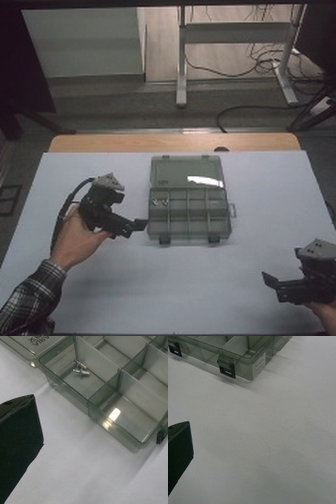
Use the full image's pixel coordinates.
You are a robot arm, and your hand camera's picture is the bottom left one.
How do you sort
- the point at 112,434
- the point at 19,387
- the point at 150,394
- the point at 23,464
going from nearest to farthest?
the point at 23,464 → the point at 150,394 → the point at 112,434 → the point at 19,387

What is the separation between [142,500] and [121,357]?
17.3 centimetres

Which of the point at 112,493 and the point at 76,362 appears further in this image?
the point at 76,362

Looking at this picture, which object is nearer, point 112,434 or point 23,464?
point 23,464

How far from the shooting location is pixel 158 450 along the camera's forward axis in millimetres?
207

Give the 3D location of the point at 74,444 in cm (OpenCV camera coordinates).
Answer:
(-0.8, 2.5, 21.5)

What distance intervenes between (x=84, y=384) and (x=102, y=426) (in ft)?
0.192

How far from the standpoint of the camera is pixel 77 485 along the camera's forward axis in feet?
0.651

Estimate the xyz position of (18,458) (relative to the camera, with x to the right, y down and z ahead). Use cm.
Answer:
(-2.3, 1.4, 8.1)

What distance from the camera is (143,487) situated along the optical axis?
19.3cm

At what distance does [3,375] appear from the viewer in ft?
0.821

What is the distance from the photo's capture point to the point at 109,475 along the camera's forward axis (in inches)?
7.87

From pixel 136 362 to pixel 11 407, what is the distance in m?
0.174

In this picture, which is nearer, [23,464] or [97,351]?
[23,464]

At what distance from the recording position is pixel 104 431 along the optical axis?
8.61 inches

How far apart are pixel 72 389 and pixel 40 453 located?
7.2 cm

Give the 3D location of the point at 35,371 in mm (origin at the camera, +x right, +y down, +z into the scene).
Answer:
(-54, -56, 252)

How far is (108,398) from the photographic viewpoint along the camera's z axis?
230 mm

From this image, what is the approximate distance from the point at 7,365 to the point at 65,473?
0.466 feet

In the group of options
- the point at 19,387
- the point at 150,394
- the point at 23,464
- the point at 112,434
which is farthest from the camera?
the point at 19,387

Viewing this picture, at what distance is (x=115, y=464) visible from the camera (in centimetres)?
20.4

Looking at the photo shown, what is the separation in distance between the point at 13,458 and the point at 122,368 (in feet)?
0.499

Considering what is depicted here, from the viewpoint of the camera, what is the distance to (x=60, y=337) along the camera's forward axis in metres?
0.246
